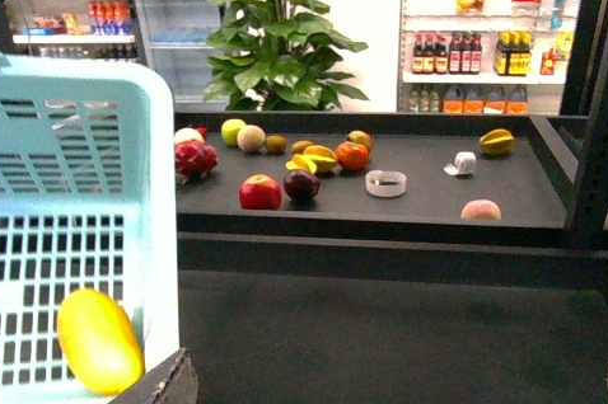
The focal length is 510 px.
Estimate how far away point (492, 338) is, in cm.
76.3
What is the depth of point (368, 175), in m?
1.259
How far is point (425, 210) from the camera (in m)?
1.131
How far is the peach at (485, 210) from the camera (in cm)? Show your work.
Real span: about 7.6 cm
Opposite edges: (462, 210), (500, 210)
Apparent span = 500 - 462 = 38 px
Distance = focal length * real span / apparent span = 510 * 7.6 / 38 = 102.0 cm
